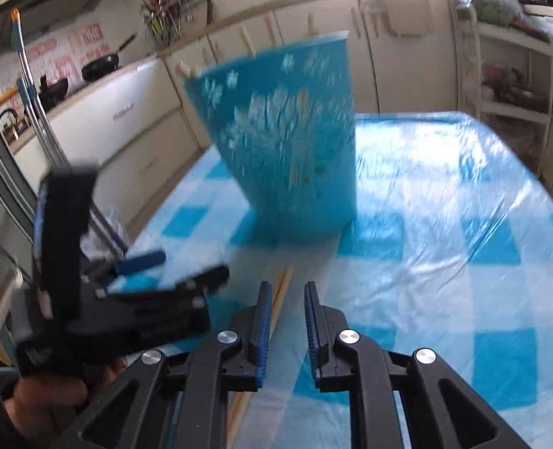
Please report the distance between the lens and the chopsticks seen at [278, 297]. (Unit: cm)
18.2

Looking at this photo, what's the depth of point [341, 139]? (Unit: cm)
15.9

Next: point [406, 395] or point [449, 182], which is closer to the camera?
point [406, 395]

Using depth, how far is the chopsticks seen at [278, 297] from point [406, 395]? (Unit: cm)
13.1

